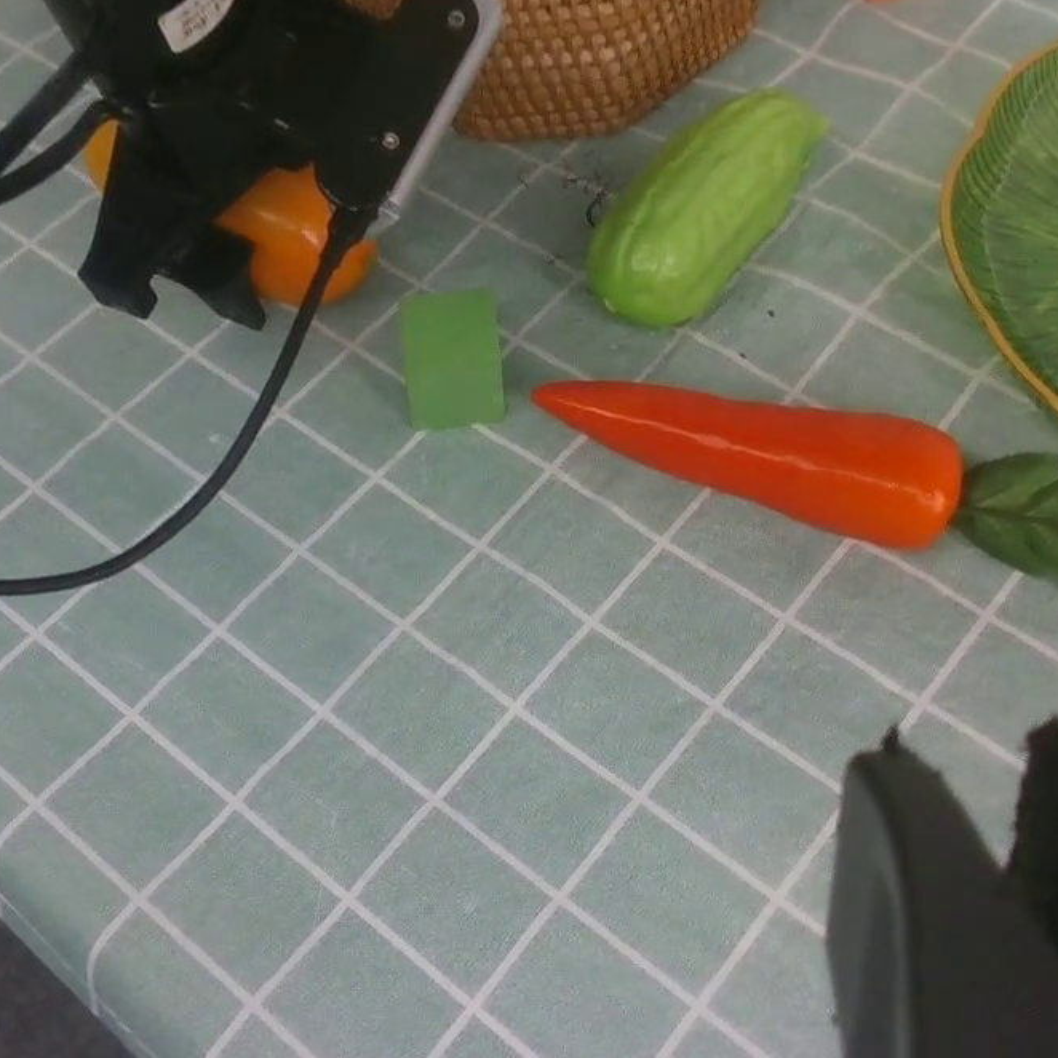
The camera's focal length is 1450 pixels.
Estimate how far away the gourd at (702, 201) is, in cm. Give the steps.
Physical span ≈ 5.1 cm
Edges: (652, 159), (757, 248)
Span in the image = √((757 - 652)² + (248 - 159)²) = 138 px
Depth = focal length · physical span / span in the image = 1450 · 5.1 / 138 = 53.6 cm
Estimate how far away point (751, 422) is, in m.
0.483
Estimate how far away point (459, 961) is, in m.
0.416
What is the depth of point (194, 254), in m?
0.489
